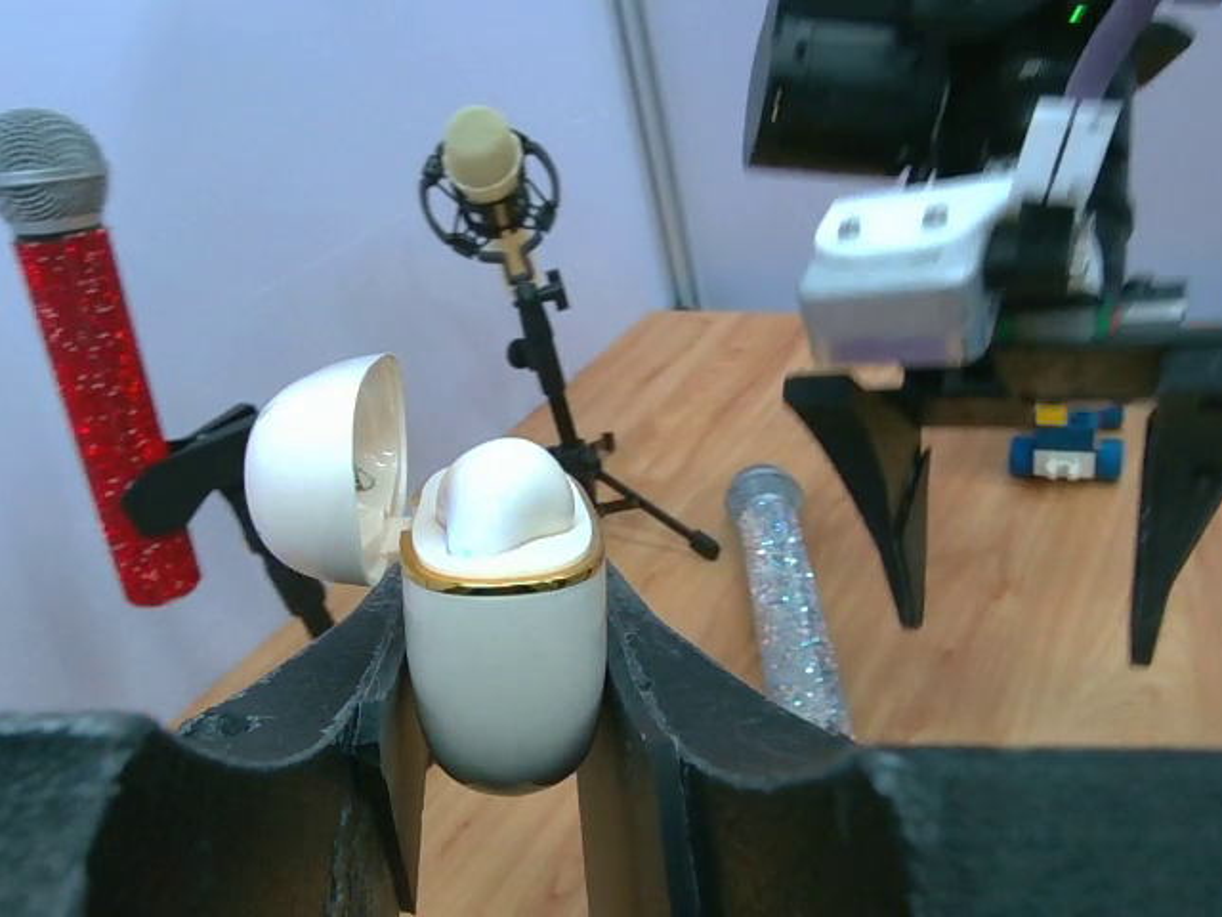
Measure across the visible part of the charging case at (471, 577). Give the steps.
Actual size ≈ 5.6 cm
Endpoints: (312, 375), (593, 732)
Size in the image = √((593 − 312)² + (732 − 375)²) = 454 px
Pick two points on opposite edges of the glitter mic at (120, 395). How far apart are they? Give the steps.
Actual size ≈ 23.1 cm
Endpoints: (17, 110), (191, 589)
Size in the image = √((191 − 17)² + (589 − 110)²) = 510 px
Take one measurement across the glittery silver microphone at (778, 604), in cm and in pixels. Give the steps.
Actual size ≈ 3.7 cm
Endpoints: (755, 610), (818, 596)
Size in the image = √((818 − 755)² + (610 − 596)²) = 65 px
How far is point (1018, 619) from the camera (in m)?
0.456
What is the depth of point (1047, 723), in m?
0.400
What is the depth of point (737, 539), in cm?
58.3
